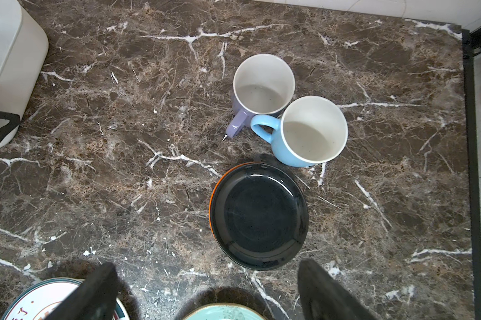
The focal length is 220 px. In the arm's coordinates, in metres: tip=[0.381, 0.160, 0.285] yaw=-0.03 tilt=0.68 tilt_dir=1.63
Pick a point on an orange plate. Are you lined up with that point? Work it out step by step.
Orange plate: at (211, 199)
Going straight down, the gripper lands at: (217, 220)
Gap right in the picture: about -0.009 m
Gap up in the picture: about 0.031 m
Picture right, in the arm's axes = (cos(yaw), sin(yaw)) = (cos(-0.03), sin(-0.03)) = (1.000, -0.030)
Picture up, in the arm's axes = (-sin(yaw), cos(yaw)) = (0.030, 1.000)
Move = gap right * picture right + gap up * picture up = -0.009 * (1.000, -0.030) + 0.031 * (0.030, 1.000) = (-0.008, 0.031) m
Target = tip + move = (0.381, 0.160) + (-0.008, 0.031) = (0.373, 0.191) m
Distance to move = sqrt((-0.008)^2 + 0.031^2) = 0.032 m
Lined up (within 0.02 m)? 0.032 >= 0.02, so no
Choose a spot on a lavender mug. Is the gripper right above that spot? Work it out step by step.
Lavender mug: at (262, 85)
Going straight down, the gripper lands at: (217, 220)
Gap right in the picture: about 0.081 m
Gap up in the picture: about 0.211 m
Picture right, in the arm's axes = (cos(yaw), sin(yaw)) = (cos(-0.03), sin(-0.03)) = (1.000, -0.030)
Picture up, in the arm's axes = (-sin(yaw), cos(yaw)) = (0.030, 1.000)
Move = gap right * picture right + gap up * picture up = 0.081 * (1.000, -0.030) + 0.211 * (0.030, 1.000) = (0.087, 0.209) m
Target = tip + move = (0.381, 0.160) + (0.087, 0.209) = (0.468, 0.369) m
Distance to move = sqrt(0.087^2 + 0.209^2) = 0.226 m
Lined up (within 0.02 m)? 0.226 >= 0.02, so no
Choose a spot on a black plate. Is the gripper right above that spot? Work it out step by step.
Black plate: at (259, 215)
Going straight down, the gripper lands at: (217, 220)
Gap right in the picture: about 0.068 m
Gap up in the picture: about 0.006 m
Picture right, in the arm's axes = (cos(yaw), sin(yaw)) = (cos(-0.03), sin(-0.03)) = (1.000, -0.030)
Picture up, in the arm's axes = (-sin(yaw), cos(yaw)) = (0.030, 1.000)
Move = gap right * picture right + gap up * picture up = 0.068 * (1.000, -0.030) + 0.006 * (0.030, 1.000) = (0.068, 0.004) m
Target = tip + move = (0.381, 0.160) + (0.068, 0.004) = (0.449, 0.164) m
Distance to move = sqrt(0.068^2 + 0.004^2) = 0.068 m
Lined up (within 0.02 m)? 0.068 >= 0.02, so no
